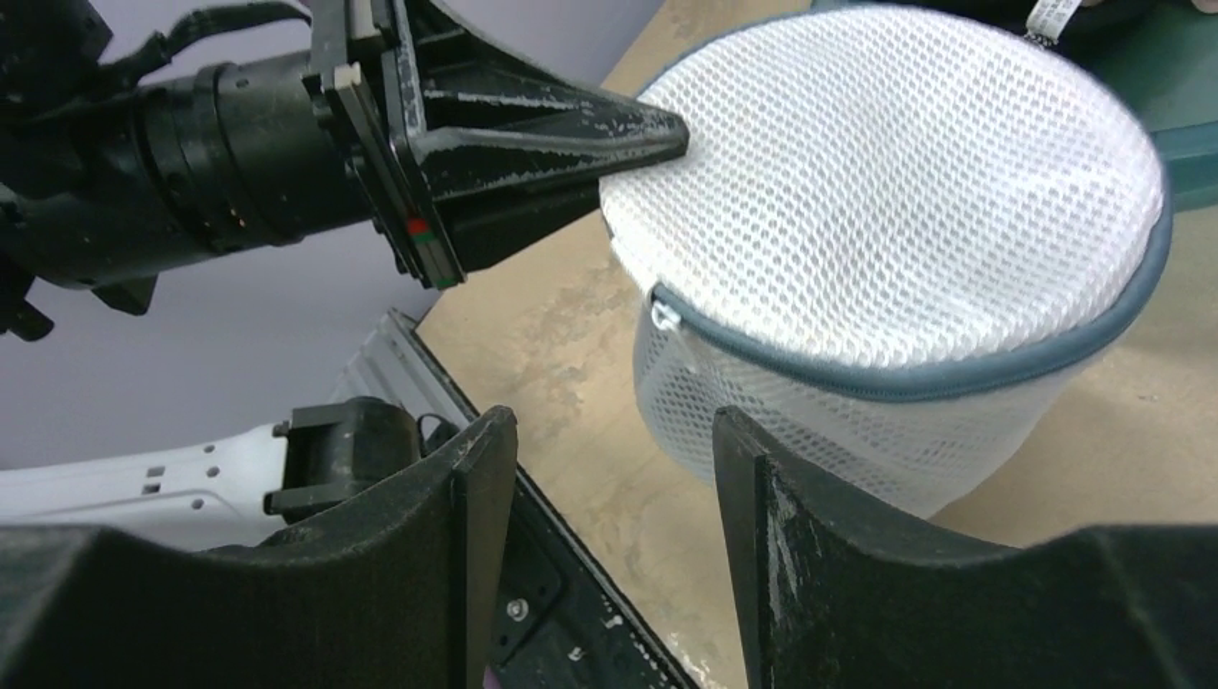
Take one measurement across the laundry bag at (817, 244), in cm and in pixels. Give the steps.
Actual span ~ 14.2 cm
Edges: (602, 209), (1147, 299)
Span in pixels = sqrt((1147 - 602)**2 + (299 - 209)**2) = 552 px
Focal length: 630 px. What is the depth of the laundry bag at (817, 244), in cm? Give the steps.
Distance = focal length * actual span / span in pixels = 630 * 14.2 / 552 = 16.2 cm
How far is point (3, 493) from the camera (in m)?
0.327
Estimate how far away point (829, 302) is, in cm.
15.8
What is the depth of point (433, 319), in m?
0.618
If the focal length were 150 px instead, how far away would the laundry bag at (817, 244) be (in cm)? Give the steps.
Distance = focal length * actual span / span in pixels = 150 * 14.2 / 552 = 3.9 cm
